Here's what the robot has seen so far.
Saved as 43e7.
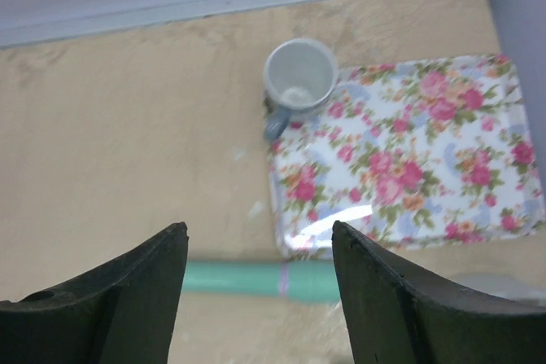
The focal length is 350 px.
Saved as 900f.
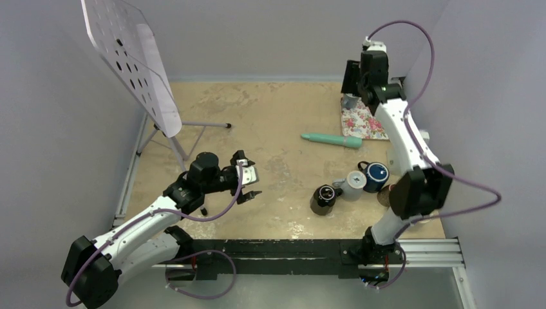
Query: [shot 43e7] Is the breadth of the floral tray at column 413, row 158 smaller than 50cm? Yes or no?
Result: yes
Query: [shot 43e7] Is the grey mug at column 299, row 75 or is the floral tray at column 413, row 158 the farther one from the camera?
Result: floral tray
